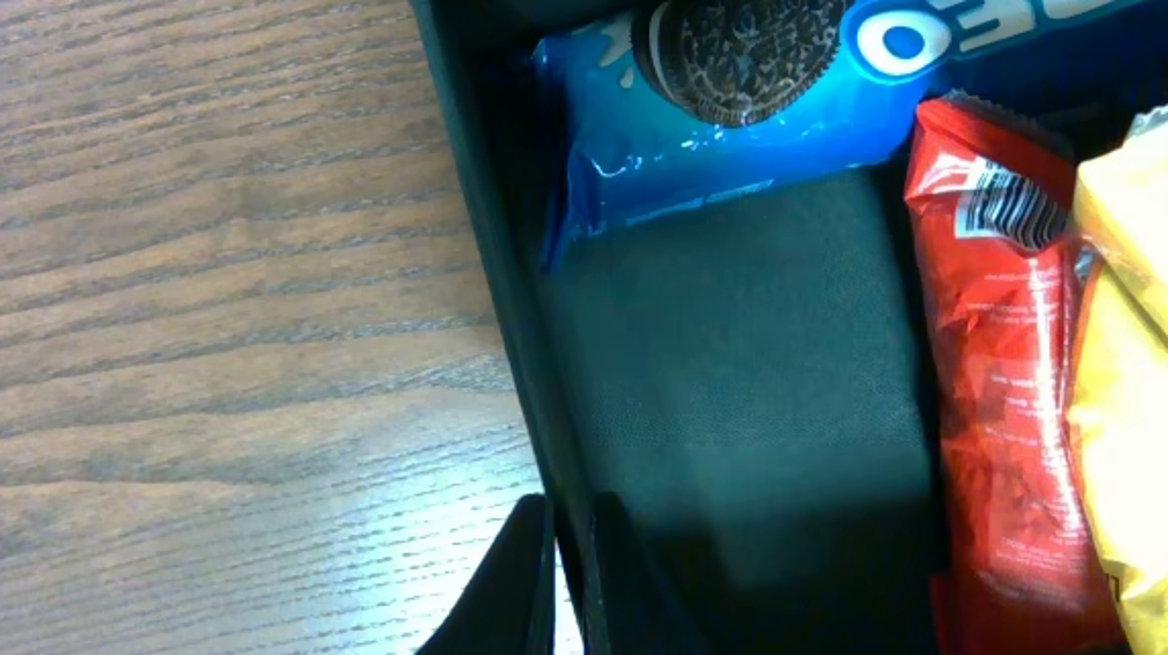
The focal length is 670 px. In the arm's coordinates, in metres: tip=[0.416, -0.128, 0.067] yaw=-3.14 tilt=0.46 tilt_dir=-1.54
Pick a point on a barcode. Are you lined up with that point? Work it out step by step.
Barcode: pixel (1011, 211)
Spot straight below the gripper: (563, 435)
Offset right in the image ≈ 0.085 m
Offset up in the image ≈ 0.050 m
Image right, in the arm's axes = (cos(yaw), sin(yaw)) = (cos(-3.14), sin(-3.14)) = (-1.000, -0.002)
Image up, in the arm's axes = (-sin(yaw), cos(yaw)) = (0.002, -1.000)
Move = offset right * image right + offset up * image up = 0.085 * (-1.000, -0.002) + 0.050 * (0.002, -1.000) = (-0.085, -0.050) m
Target = tip + move = (0.416, -0.128) + (-0.085, -0.050) = (0.331, -0.178) m
Length of the move = sqrt((-0.085)^2 + (-0.050)^2) = 0.099 m
Lined up (within 0.02 m)? 0.099 >= 0.02, so no
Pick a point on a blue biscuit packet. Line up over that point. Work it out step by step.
Blue biscuit packet: pixel (744, 88)
Spot straight below the gripper: (563, 435)
Offset right in the image ≈ 0.033 m
Offset up in the image ≈ 0.072 m
Image right, in the arm's axes = (cos(yaw), sin(yaw)) = (cos(-3.14), sin(-3.14)) = (-1.000, -0.002)
Image up, in the arm's axes = (-sin(yaw), cos(yaw)) = (0.002, -1.000)
Move = offset right * image right + offset up * image up = 0.033 * (-1.000, -0.002) + 0.072 * (0.002, -1.000) = (-0.033, -0.072) m
Target = tip + move = (0.416, -0.128) + (-0.033, -0.072) = (0.383, -0.200) m
Length of the move = sqrt((-0.033)^2 + (-0.072)^2) = 0.079 m
Lined up before the move (within 0.02 m)? 0.079 >= 0.02, so no
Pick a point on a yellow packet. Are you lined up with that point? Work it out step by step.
Yellow packet: pixel (1138, 413)
Spot straight below the gripper: (563, 435)
Offset right in the image ≈ 0.098 m
Offset up in the image ≈ 0.015 m
Image right, in the arm's axes = (cos(yaw), sin(yaw)) = (cos(-3.14), sin(-3.14)) = (-1.000, -0.002)
Image up, in the arm's axes = (-sin(yaw), cos(yaw)) = (0.002, -1.000)
Move = offset right * image right + offset up * image up = 0.098 * (-1.000, -0.002) + 0.015 * (0.002, -1.000) = (-0.098, -0.015) m
Target = tip + move = (0.416, -0.128) + (-0.098, -0.015) = (0.318, -0.143) m
Length of the move = sqrt((-0.098)^2 + (-0.015)^2) = 0.099 m
Lined up (within 0.02 m)? 0.099 >= 0.02, so no
